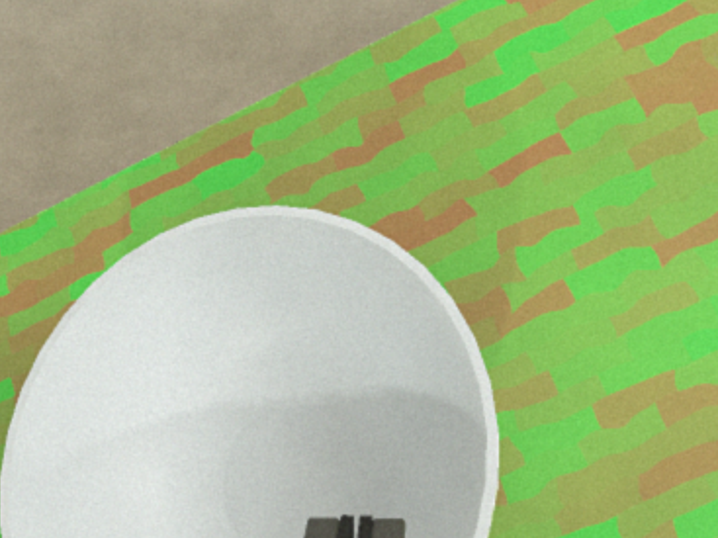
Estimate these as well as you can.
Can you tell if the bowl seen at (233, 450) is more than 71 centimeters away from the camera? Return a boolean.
False

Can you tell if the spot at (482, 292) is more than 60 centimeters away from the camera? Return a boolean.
False

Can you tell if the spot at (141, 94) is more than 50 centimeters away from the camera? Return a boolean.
True

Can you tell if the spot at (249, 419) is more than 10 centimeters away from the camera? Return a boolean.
True

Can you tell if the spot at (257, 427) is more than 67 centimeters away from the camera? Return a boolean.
False

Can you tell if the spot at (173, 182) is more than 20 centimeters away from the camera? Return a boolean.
True

